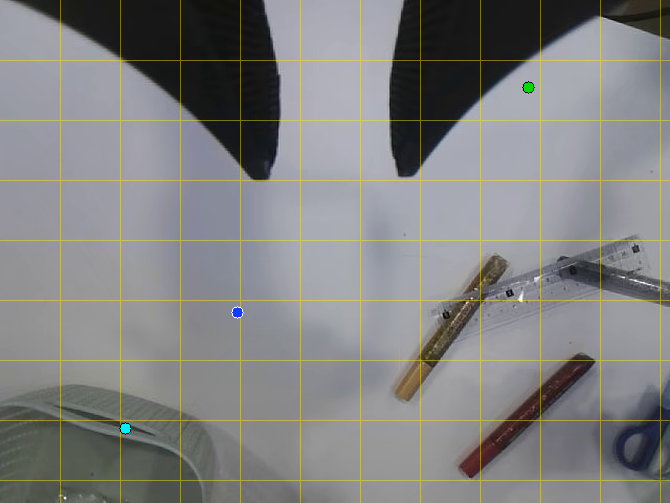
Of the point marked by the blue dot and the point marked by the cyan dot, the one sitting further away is the point marked by the blue dot.
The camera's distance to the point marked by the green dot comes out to 39cm.
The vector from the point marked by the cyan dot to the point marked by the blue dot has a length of 11cm.
